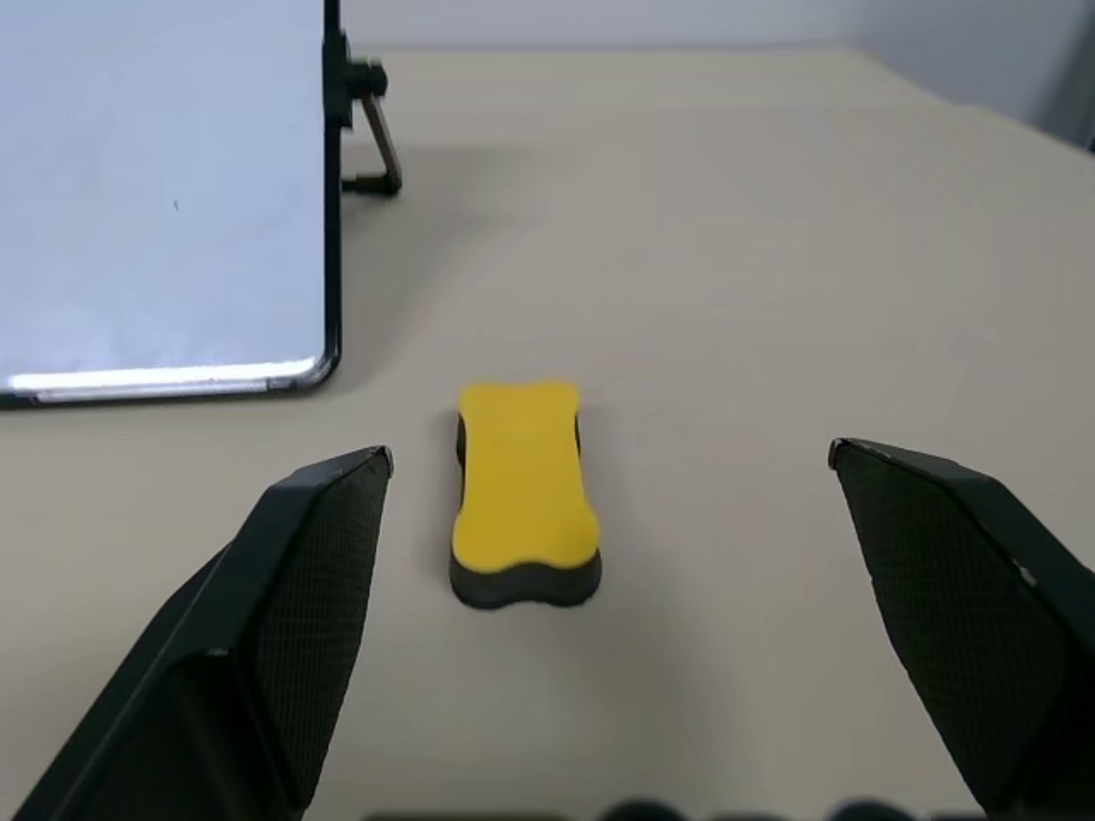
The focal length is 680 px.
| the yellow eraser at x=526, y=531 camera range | 165 millimetres. |
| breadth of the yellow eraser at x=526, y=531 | 31 millimetres. |
